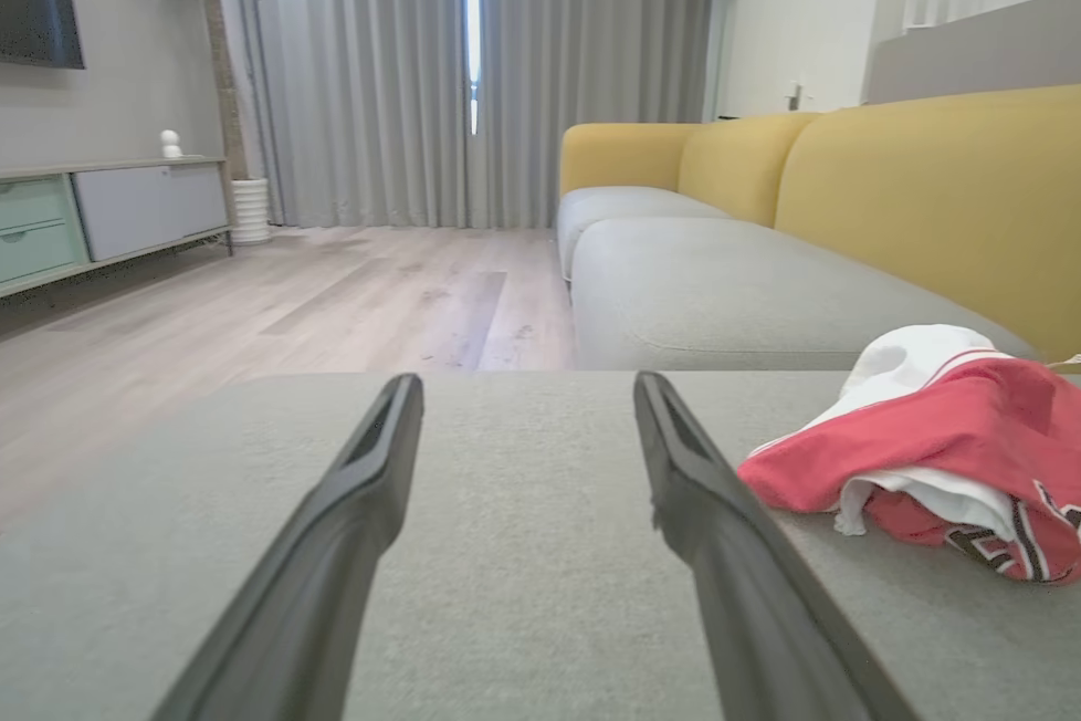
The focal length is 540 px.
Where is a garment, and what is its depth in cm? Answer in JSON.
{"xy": [989, 459], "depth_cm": 22.7}
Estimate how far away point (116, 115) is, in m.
2.383
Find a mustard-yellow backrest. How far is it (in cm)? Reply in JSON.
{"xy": [1038, 199], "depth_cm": 73.9}
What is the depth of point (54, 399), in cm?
128.0
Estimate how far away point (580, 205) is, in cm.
214.2
